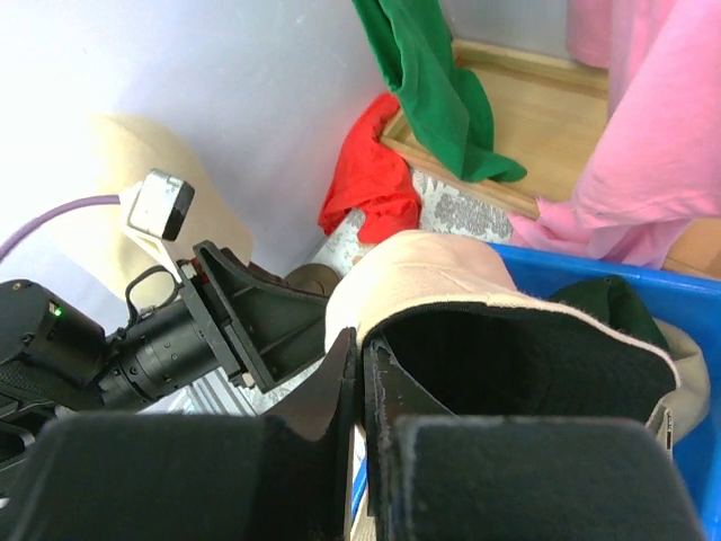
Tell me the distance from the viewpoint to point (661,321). Its depth is about 0.437 meters.
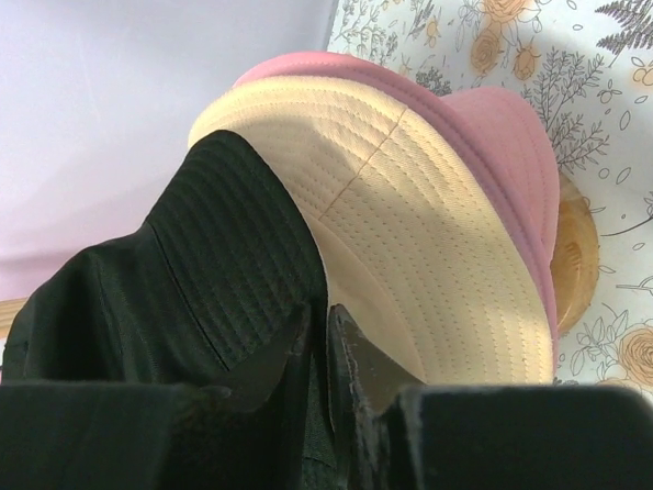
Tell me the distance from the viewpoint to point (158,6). Its depth is about 0.460 meters.
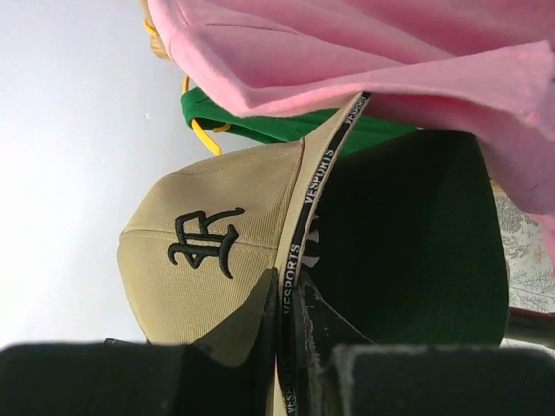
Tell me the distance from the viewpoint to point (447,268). Its depth is about 0.188 meters.
